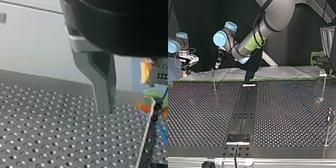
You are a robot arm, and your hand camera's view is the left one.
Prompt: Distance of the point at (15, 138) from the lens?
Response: 48.1 centimetres

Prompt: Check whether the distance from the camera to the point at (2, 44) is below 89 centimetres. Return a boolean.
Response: false

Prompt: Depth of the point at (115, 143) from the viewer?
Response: 50.3 centimetres

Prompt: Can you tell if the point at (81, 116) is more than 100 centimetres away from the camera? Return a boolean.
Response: false

